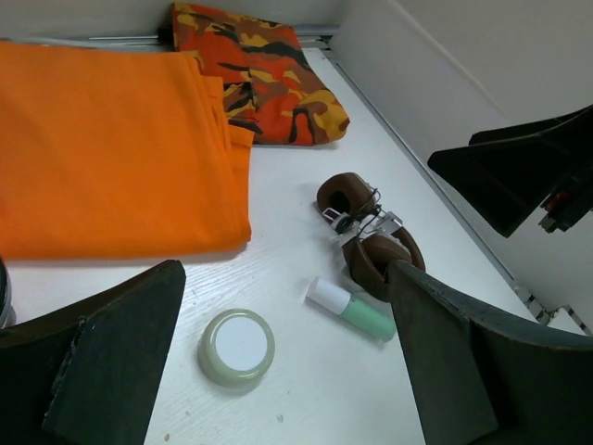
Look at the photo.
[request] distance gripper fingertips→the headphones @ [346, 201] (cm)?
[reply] approximately 36.3 centimeters
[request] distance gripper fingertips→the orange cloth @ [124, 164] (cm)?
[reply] approximately 33.1 centimeters
